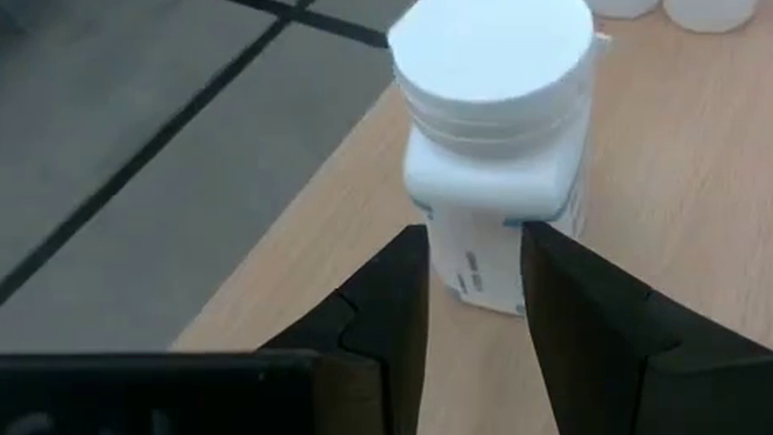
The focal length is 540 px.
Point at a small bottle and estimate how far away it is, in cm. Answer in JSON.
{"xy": [490, 40], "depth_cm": 10.4}
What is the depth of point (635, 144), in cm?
17.9
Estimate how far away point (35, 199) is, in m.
1.55
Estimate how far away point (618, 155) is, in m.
0.18
